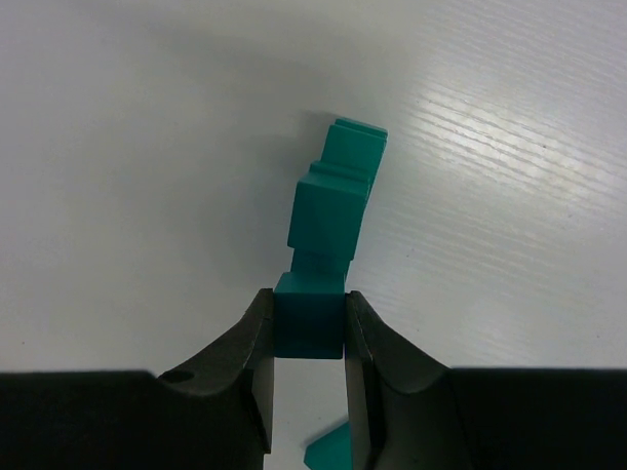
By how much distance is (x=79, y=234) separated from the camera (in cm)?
25.0

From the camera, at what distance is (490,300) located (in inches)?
8.64

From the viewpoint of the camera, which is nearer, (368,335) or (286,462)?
(368,335)

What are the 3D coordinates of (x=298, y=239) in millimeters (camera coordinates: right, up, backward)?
(-6, -2, -146)

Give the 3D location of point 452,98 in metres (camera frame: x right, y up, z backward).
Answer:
(0.067, 0.066, -0.193)

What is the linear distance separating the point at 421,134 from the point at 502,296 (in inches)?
3.87

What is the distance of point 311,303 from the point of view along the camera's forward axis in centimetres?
13.4

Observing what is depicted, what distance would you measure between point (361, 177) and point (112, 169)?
0.503 ft

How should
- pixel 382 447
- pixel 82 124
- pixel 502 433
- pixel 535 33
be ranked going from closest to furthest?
pixel 502 433 → pixel 382 447 → pixel 535 33 → pixel 82 124

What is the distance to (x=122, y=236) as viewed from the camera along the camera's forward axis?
245 millimetres

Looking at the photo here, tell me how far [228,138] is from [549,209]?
170mm

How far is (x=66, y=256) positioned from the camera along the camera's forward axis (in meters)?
0.26

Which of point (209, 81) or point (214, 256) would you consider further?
point (214, 256)

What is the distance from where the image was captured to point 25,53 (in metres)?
0.22

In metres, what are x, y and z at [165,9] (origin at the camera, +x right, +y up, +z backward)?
(-0.074, 0.113, -0.202)

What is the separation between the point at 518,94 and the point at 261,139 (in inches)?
5.04

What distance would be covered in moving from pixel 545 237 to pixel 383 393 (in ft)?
0.59

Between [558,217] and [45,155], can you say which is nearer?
[558,217]

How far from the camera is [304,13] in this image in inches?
7.59

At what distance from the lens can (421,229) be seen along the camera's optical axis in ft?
0.70

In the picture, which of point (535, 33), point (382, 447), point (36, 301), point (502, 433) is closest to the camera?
point (502, 433)

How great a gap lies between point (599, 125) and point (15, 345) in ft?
1.25

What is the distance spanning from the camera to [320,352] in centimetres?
13.8
